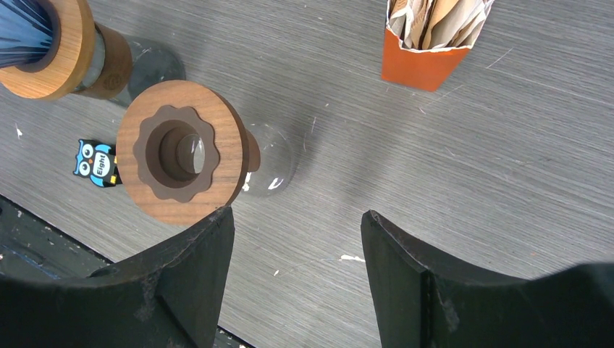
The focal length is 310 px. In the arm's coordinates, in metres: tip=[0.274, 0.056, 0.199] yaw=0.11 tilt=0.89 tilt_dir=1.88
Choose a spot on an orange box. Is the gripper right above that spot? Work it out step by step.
Orange box: pixel (418, 69)
Where the gripper would land: (342, 194)
Offset right in the picture ≈ 0.068 m
Offset up in the picture ≈ 0.100 m
Picture right, in the arm's axes = (cos(yaw), sin(yaw)) = (cos(0.11), sin(0.11)) = (0.994, 0.110)
Picture up, in the arm's axes = (-sin(yaw), cos(yaw)) = (-0.110, 0.994)
Move = offset right × picture right + offset up × picture up = 0.068 × (0.994, 0.110) + 0.100 × (-0.110, 0.994) = (0.057, 0.107) m
Target = tip + move = (0.274, 0.056) + (0.057, 0.107) = (0.331, 0.163) m
Distance to move = √(0.057² + 0.107²) = 0.121 m
Lined up (within 0.02 m)? 0.121 ≥ 0.02, so no
